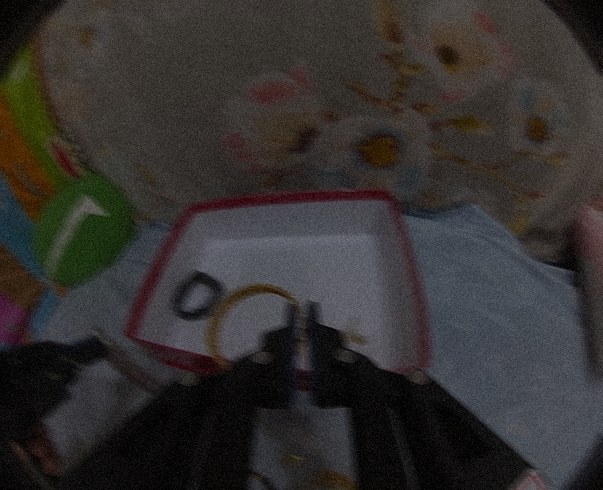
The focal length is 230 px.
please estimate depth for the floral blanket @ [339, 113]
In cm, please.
30
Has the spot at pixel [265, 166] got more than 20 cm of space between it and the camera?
yes
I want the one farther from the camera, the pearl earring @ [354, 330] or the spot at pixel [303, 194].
spot at pixel [303, 194]
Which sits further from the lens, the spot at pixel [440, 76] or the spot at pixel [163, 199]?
spot at pixel [163, 199]
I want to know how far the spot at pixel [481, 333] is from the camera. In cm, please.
25
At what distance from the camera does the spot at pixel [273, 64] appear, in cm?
24
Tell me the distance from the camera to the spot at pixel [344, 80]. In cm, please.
25
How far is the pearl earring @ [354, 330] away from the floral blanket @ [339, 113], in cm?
30
